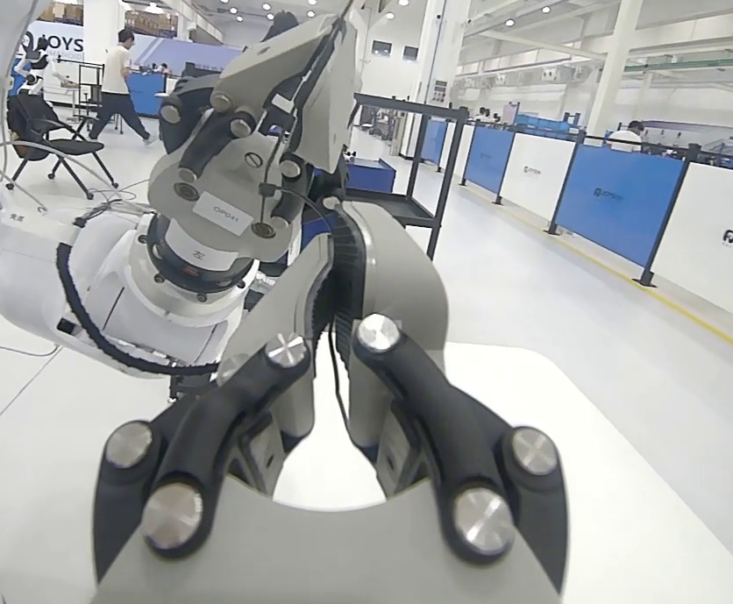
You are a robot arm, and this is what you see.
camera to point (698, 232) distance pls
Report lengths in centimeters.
334 cm
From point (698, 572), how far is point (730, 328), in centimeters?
361 cm
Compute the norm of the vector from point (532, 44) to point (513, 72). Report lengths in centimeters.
48 cm
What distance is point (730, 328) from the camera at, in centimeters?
325 cm
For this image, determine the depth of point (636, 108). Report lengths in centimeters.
563 cm
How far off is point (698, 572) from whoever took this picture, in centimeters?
48 cm
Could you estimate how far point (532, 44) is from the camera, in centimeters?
606 cm
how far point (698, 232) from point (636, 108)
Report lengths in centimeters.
332 cm
